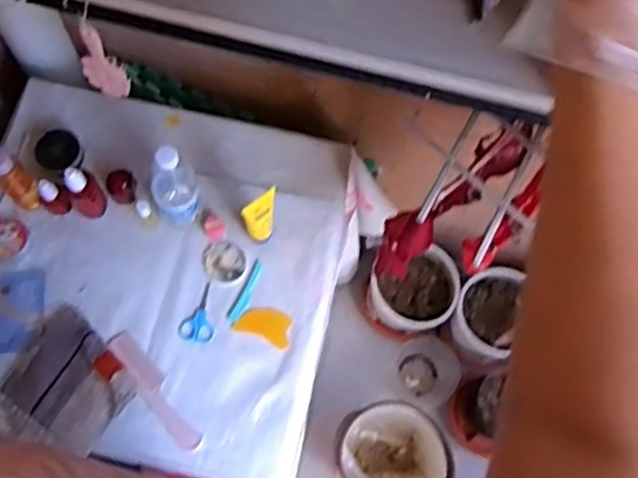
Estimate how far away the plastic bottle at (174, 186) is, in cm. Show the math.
Opposite edges: (172, 146), (172, 224)
Real size ≈ 11.6 cm
Size in the image = 224 − 146 = 78 px
Focal length ≈ 680 px
Distance from the camera = focal length × real size / size in the image = 680 × 11.6 / 78 = 101.1 cm
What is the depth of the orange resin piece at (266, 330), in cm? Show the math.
Opposite edges: (234, 321), (289, 344)
Real size ≈ 9.2 cm
Size in the image = √((289 − 234)² + (344 − 321)²) = 60 px
Distance from the camera = focal length × real size / size in the image = 680 × 9.2 / 60 = 104.3 cm
